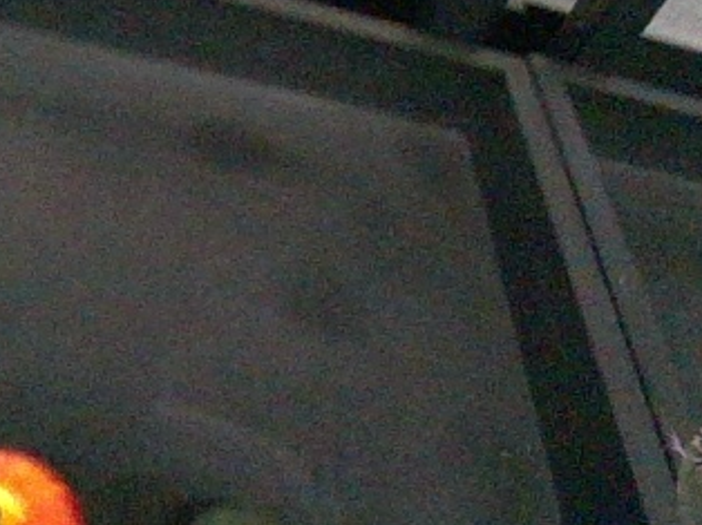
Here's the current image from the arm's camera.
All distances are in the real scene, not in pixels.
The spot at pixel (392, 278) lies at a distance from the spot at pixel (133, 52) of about 26.8 cm.
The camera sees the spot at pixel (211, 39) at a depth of 68.4 cm.
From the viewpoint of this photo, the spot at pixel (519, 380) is 62.1 cm away.
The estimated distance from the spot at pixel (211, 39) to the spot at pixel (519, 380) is 34.2 cm.
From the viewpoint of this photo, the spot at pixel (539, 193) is 65.3 cm away.
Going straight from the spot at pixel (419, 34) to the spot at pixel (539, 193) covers 17.4 cm.
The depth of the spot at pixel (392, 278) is 63.5 cm.
